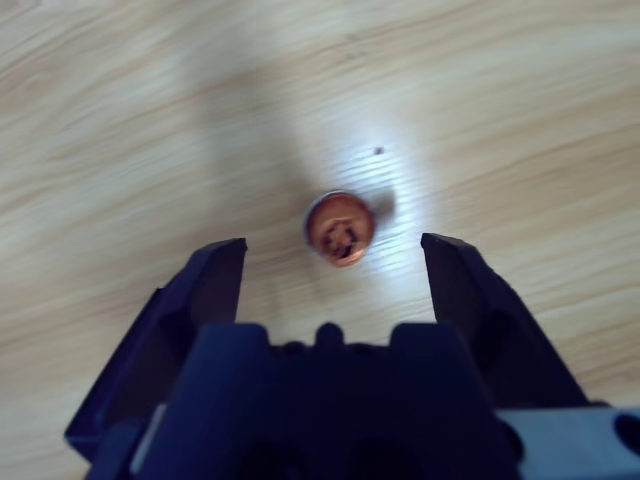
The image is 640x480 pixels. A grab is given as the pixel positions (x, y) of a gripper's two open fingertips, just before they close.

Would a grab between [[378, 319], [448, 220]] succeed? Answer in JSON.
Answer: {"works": false, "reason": "misses"}

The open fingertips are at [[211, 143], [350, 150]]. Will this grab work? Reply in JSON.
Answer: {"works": false, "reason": "misses"}

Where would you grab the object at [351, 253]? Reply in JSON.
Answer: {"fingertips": [[289, 238], [392, 210]]}

